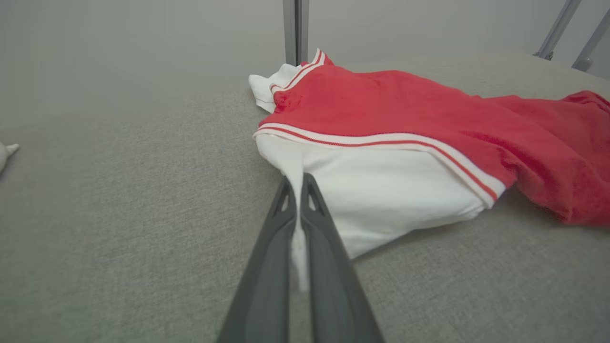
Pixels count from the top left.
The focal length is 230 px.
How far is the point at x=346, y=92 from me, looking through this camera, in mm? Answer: 215
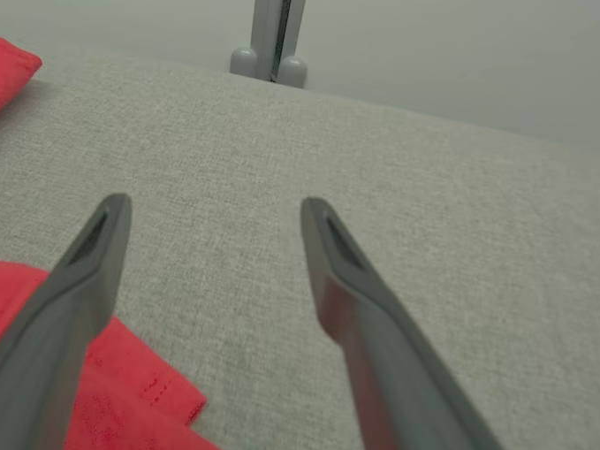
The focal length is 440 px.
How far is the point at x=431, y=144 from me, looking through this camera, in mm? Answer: 302
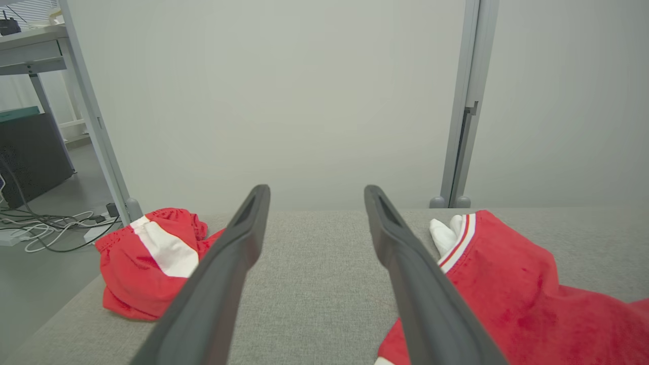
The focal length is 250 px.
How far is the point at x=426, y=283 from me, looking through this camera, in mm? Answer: 63
